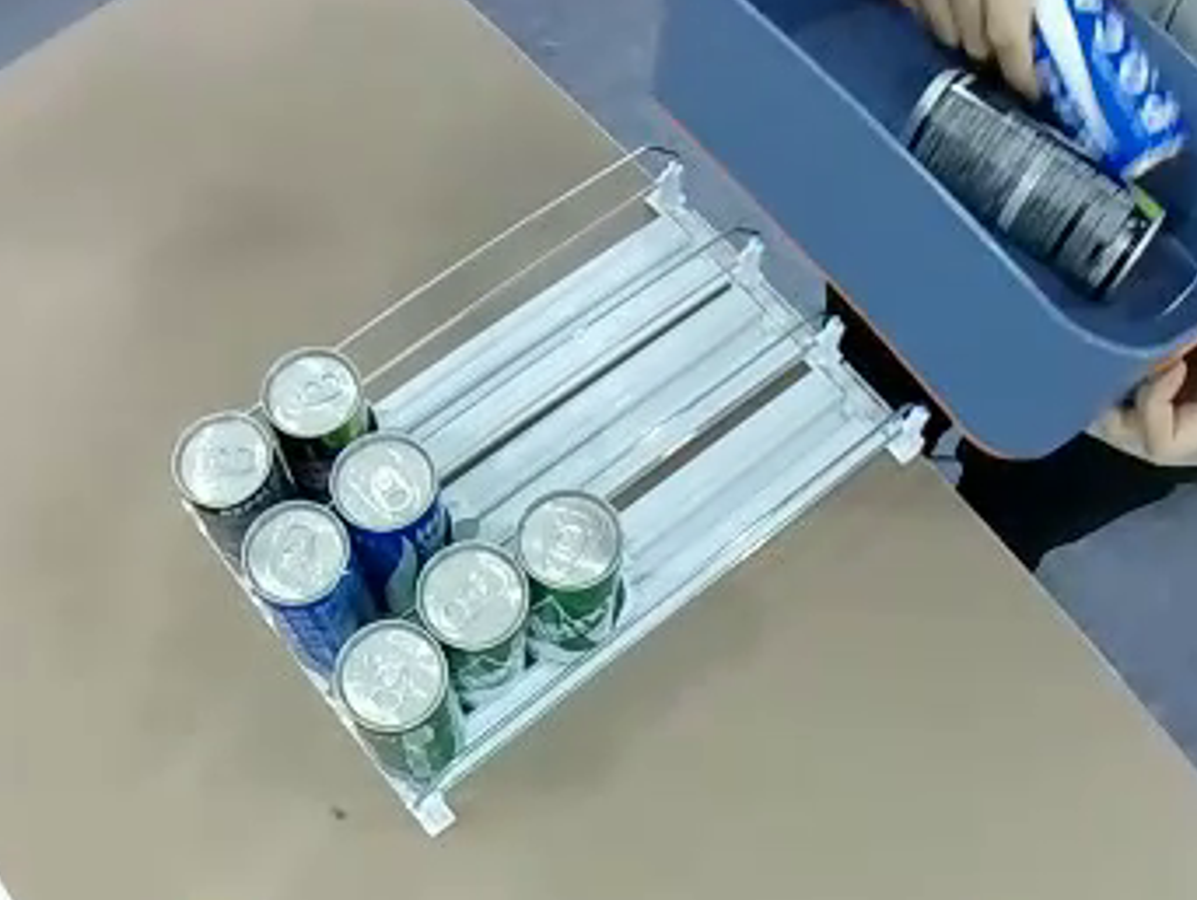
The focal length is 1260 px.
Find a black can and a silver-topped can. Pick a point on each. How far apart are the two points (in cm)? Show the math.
Black can: pixel (1027, 183), depth ≈ 49.8 cm
Silver-topped can: pixel (467, 586), depth ≈ 57.7 cm
Gap in the image plane ≈ 29.8 cm
Depth gap = 57.7 - 49.8 = 7.9 cm
Straight-line distance = sqrt(gap in the image plane^2 + depth gap^2) = sqrt(29.8^2 + 7.9^2) = 30.8 cm
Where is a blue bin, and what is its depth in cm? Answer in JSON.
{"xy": [792, 61], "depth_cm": 47.4}
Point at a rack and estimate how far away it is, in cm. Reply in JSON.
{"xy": [614, 355], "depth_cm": 77.0}
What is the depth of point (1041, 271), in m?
0.518
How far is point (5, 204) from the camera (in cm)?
80.4
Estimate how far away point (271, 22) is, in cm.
85.9
